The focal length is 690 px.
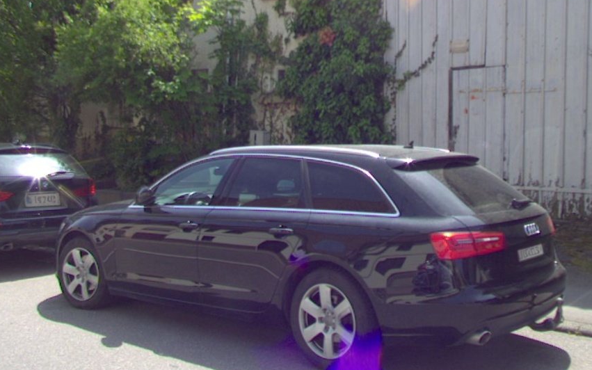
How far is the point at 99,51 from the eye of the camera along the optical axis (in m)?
10.6

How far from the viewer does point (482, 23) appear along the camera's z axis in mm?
9477

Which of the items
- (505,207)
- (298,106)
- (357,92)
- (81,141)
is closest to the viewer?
(505,207)

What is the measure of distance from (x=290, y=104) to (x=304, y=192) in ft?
23.4

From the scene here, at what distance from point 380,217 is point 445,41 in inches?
239

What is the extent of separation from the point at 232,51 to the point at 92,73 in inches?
107

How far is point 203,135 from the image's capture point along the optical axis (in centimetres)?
1138

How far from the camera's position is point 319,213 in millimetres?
4684

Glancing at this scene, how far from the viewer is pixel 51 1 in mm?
15115

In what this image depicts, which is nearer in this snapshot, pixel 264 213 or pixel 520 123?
pixel 264 213

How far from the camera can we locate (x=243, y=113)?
12.6 m

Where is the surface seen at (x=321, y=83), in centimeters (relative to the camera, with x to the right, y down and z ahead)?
(40, -158, 1094)

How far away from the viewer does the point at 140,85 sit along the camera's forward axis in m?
10.7

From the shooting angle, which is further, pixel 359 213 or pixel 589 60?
pixel 589 60

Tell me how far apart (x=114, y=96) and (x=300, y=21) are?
3.25 m

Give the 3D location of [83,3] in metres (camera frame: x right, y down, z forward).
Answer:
(-4.23, -3.53, 13.72)

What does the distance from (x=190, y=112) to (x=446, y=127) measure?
13.4 feet

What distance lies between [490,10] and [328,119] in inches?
118

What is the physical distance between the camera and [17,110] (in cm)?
1428

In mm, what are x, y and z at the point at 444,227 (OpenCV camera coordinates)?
(883, 245, 4154)

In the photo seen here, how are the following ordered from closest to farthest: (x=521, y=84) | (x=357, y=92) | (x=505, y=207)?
(x=505, y=207), (x=521, y=84), (x=357, y=92)

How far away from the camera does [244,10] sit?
12523 mm

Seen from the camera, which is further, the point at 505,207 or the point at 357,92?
the point at 357,92
